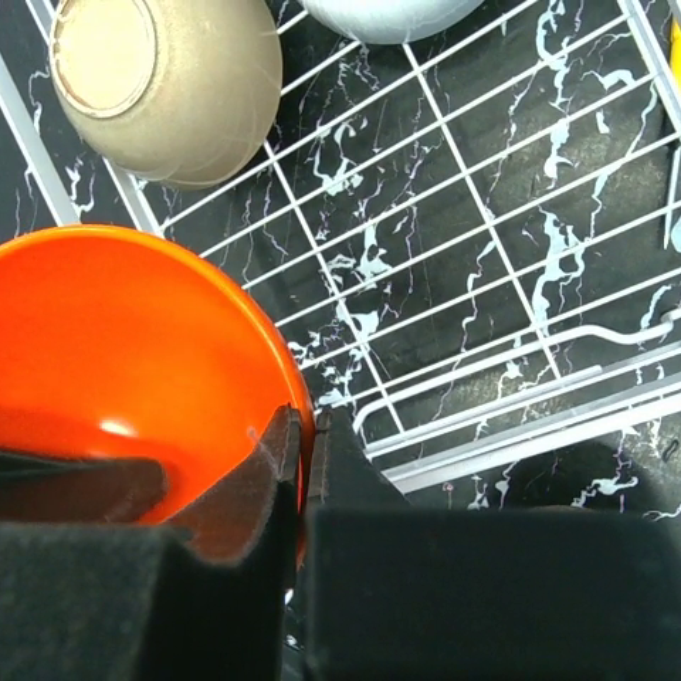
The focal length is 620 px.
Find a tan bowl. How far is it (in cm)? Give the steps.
Position in the image: (165, 64)
Edge pixels: (60, 94), (278, 94)
Size in pixels = 278 − 60 = 218 px
Real size ≈ 10.0 cm
Depth = focal length × real size ÷ size in pixels = 620 × 10.0 ÷ 218 = 28.4 cm
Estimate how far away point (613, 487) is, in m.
0.332
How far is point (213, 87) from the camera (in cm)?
27.6
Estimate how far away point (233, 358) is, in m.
0.167
